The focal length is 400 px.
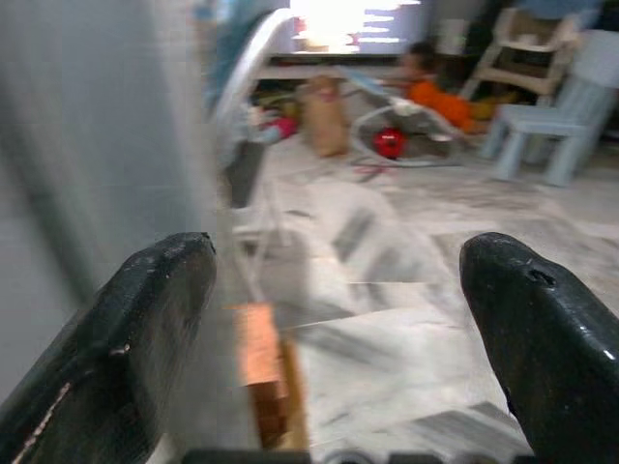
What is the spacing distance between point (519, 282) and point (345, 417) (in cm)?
88.1

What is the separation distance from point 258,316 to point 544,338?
805 millimetres

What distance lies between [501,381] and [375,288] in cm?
112.4

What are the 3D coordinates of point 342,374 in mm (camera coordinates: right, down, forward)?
(71, 346, 943)

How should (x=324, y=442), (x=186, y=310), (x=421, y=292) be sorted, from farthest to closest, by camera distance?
(x=421, y=292), (x=324, y=442), (x=186, y=310)

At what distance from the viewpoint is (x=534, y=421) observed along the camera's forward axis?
0.071 meters

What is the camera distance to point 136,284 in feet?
0.228

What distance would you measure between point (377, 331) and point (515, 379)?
1.017 meters

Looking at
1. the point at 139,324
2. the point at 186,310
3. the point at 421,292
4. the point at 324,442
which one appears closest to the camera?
the point at 139,324

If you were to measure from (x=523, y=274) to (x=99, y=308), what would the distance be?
0.077 m

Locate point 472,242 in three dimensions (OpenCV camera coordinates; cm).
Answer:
(4.0, 0.3, 9.9)

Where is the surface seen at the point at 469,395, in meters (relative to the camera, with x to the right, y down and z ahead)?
(0.365, 0.386, 0.916)

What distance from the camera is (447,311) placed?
1124 millimetres

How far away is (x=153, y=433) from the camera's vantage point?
70 mm

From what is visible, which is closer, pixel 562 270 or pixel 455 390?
pixel 562 270

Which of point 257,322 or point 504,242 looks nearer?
point 504,242

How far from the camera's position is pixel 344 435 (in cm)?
83.2

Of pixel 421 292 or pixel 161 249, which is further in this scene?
pixel 421 292

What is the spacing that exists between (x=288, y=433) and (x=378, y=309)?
0.438 m

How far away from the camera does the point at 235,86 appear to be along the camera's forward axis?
65.5cm

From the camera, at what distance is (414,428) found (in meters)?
0.851

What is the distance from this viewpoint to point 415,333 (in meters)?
1.055

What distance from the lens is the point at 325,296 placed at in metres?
1.153
